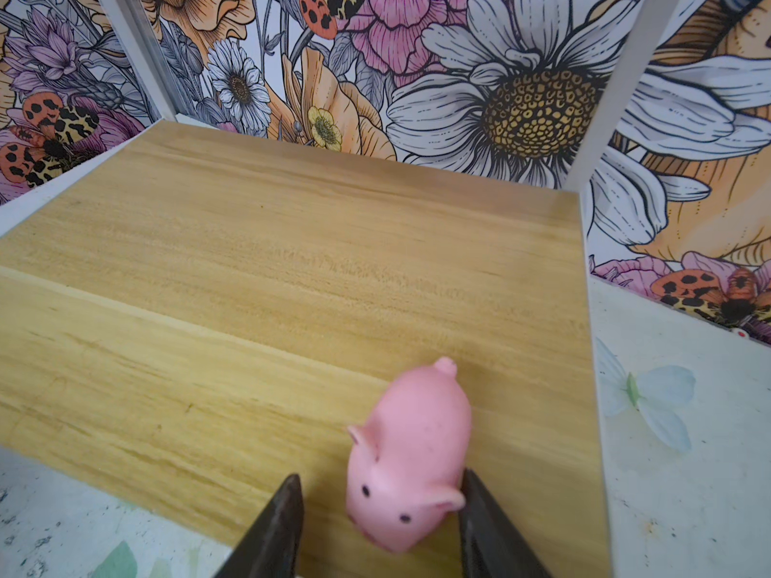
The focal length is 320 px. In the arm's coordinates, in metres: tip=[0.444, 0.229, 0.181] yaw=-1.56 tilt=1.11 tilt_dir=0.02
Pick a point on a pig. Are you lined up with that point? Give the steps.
Pig: pixel (410, 451)
Spot straight below the gripper: (377, 491)
Offset right in the image ≈ 0.009 m
Offset up in the image ≈ 0.006 m
Image right, in the arm's axes = (cos(yaw), sin(yaw)) = (cos(-1.56), sin(-1.56)) = (0.011, -1.000)
Image up, in the arm's axes = (-sin(yaw), cos(yaw)) = (1.000, 0.011)
Move = offset right × image right + offset up × image up = 0.009 × (0.011, -1.000) + 0.006 × (1.000, 0.011) = (0.006, -0.009) m
New position = tip + move = (0.444, 0.229) + (0.006, -0.009) = (0.450, 0.220) m
Length of the move = √(0.006² + (-0.009)²) = 0.011 m
Lined up (within 0.02 m)? 0.011 < 0.02, so yes
